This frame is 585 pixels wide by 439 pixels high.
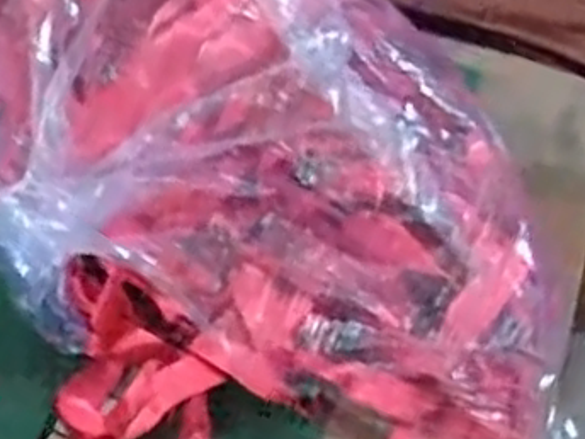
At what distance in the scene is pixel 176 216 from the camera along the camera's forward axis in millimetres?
533

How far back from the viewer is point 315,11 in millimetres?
545

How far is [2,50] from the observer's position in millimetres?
584

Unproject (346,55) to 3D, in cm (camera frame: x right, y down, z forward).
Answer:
(2.6, -8.2, 53.3)

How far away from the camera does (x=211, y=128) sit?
0.514 meters

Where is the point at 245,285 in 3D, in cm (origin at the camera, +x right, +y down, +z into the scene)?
(-2.5, 3.4, 54.1)

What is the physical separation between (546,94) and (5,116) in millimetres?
344

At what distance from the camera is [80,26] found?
1.817 ft

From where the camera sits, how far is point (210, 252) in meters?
0.536

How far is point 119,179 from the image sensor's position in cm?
50.5

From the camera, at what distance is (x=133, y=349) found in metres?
0.522

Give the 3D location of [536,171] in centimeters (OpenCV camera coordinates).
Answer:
(14.4, -2.8, 63.3)

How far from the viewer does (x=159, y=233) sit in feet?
1.757

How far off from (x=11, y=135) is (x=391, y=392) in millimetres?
249

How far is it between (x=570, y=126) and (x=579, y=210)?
0.257 feet

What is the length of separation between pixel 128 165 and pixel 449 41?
283mm
